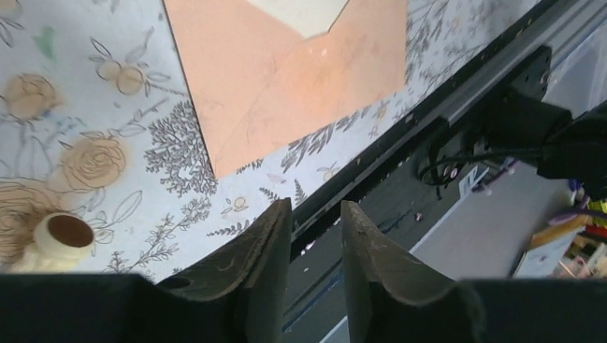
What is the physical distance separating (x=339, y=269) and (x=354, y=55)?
190 millimetres

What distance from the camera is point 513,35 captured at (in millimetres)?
382

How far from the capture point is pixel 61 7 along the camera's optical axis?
0.16 meters

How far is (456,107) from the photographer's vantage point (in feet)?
1.22

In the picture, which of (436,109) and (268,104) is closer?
(268,104)

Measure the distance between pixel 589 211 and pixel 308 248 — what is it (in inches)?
28.37

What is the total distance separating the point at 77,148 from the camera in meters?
0.18

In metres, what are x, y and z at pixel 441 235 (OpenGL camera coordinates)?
(0.160, -0.073, -0.460)

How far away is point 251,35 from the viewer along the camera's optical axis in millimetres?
210

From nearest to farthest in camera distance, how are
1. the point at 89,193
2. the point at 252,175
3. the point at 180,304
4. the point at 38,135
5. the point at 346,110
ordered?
the point at 180,304, the point at 38,135, the point at 89,193, the point at 252,175, the point at 346,110

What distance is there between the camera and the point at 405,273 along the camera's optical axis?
81 millimetres

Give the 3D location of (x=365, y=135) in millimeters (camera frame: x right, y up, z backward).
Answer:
(47, 28, -305)

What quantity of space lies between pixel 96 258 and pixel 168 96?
0.09 metres

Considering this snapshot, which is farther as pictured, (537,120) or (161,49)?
(537,120)

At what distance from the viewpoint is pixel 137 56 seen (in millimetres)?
183

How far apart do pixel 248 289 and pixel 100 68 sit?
0.478 feet

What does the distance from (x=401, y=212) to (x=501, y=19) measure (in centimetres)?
20.1

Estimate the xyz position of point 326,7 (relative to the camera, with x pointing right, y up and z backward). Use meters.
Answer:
(0.014, 0.097, -0.233)

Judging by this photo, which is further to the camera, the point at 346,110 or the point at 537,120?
the point at 537,120

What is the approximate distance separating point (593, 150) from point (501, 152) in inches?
3.48

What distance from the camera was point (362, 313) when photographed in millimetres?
83

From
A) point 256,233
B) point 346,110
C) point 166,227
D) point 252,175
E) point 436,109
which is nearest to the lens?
point 256,233

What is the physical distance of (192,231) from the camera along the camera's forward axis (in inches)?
9.61
